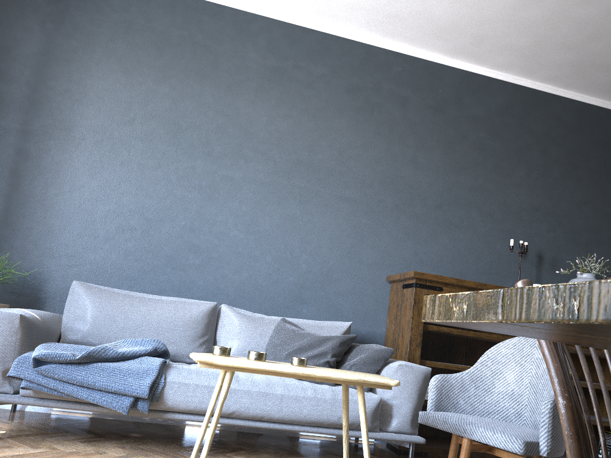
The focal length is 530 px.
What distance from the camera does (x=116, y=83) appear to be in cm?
361

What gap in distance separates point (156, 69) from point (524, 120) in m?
2.93

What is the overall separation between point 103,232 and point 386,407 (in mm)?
2075

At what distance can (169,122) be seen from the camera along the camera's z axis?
365cm

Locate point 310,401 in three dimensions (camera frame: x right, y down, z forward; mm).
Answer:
(26, 827, 2674)

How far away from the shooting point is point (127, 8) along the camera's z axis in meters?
3.70

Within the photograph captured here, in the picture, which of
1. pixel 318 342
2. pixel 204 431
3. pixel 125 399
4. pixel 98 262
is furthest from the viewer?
pixel 98 262

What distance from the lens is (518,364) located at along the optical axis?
2.42 metres

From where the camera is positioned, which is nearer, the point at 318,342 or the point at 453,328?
the point at 318,342

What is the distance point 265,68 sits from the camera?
3882 mm

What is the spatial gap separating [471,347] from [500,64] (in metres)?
2.25

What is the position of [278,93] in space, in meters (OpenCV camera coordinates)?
(-0.20, -1.06, 3.88)

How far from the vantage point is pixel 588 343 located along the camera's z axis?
58cm

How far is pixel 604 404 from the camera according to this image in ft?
13.3

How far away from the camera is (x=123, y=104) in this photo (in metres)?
3.60

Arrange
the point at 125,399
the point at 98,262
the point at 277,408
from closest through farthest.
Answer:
1. the point at 125,399
2. the point at 277,408
3. the point at 98,262

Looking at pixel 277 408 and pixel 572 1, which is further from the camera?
pixel 572 1

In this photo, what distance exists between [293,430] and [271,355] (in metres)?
0.51

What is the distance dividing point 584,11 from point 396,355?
2592mm

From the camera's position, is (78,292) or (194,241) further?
(194,241)

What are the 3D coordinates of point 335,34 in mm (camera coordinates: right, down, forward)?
(226, -1559, 4057)

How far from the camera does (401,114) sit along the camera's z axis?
4096 millimetres

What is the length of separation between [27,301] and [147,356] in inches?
43.9
